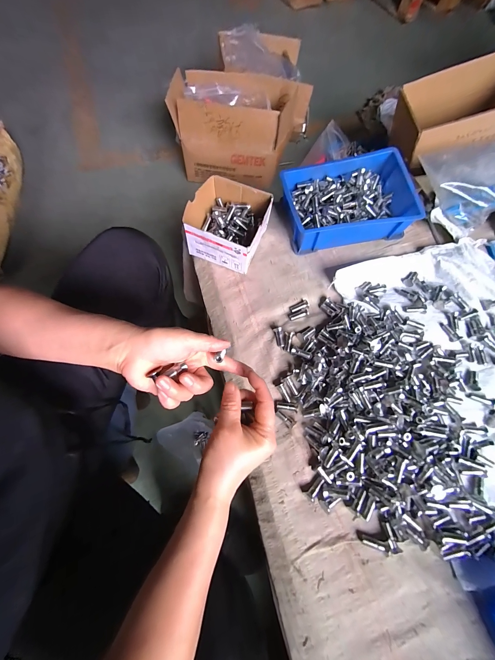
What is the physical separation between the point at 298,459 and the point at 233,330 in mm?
237

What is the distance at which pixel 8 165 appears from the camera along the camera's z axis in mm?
1033

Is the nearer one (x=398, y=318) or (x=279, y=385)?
(x=279, y=385)

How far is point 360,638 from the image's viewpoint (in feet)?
1.048

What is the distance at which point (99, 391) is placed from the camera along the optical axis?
16.92 inches

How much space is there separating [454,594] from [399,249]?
0.586 m

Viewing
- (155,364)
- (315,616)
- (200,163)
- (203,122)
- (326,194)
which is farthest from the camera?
(200,163)

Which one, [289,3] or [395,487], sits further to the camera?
[289,3]

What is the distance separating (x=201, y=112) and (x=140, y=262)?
2.540 feet

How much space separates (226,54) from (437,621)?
171.2cm

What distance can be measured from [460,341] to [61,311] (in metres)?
0.646

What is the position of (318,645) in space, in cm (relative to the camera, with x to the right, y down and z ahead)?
(8.9, 39.5, 31.6)

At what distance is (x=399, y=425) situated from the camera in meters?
0.379

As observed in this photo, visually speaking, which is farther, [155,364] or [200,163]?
[200,163]

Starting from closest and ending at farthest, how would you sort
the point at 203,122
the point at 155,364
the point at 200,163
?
the point at 155,364 < the point at 203,122 < the point at 200,163

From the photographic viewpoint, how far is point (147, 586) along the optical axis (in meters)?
0.221

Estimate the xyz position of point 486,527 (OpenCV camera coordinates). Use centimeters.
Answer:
(34.4, 28.4, 36.2)

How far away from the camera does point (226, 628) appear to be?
262mm

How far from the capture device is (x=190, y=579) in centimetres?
21.2

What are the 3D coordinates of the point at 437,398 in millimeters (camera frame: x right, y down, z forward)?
(311, 112, 413)

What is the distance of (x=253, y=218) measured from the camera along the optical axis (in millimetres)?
522

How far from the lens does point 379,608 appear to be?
13.02 inches

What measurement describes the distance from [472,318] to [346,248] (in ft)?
0.915
